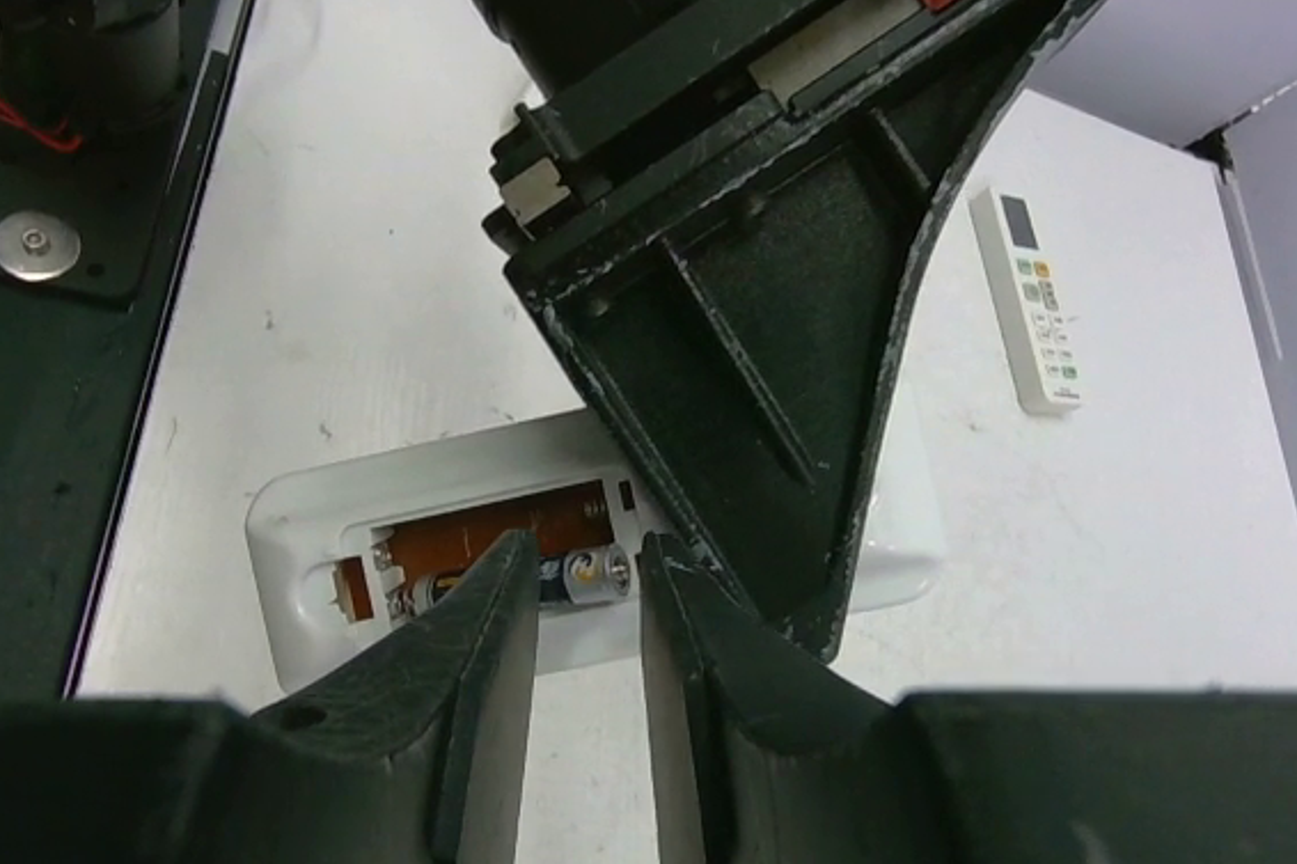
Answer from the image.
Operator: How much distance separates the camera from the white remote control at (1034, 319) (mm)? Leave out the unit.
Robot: 542
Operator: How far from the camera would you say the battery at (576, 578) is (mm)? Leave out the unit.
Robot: 164
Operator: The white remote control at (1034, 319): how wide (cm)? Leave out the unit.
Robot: 4.0
